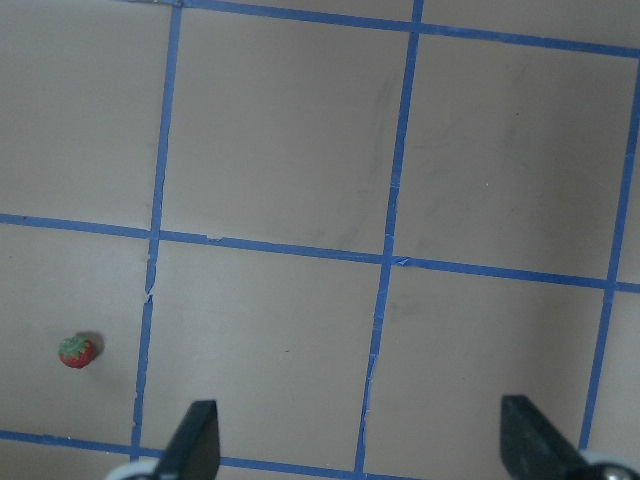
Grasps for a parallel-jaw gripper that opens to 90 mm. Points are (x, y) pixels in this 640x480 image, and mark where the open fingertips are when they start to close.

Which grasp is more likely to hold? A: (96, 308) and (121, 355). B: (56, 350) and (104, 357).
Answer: B

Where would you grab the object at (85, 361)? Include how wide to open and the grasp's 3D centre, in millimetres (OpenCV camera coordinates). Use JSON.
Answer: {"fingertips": [[66, 326], [95, 371]], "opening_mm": 56, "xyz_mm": [-252, 113, 486]}

